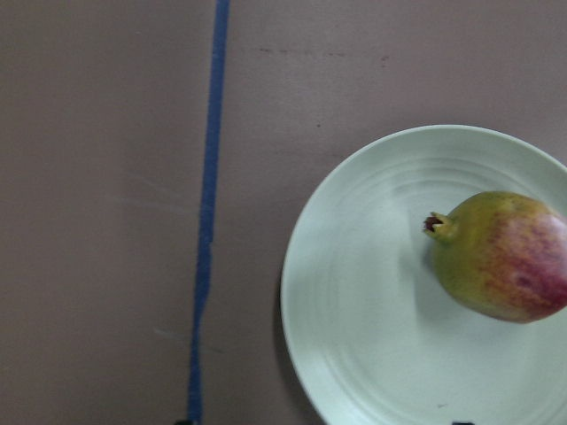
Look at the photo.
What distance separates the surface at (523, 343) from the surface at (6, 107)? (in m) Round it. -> approx. 0.40 m
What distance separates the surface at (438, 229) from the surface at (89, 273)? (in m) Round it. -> approx. 0.23 m
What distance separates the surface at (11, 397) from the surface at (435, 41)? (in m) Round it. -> approx. 0.40 m
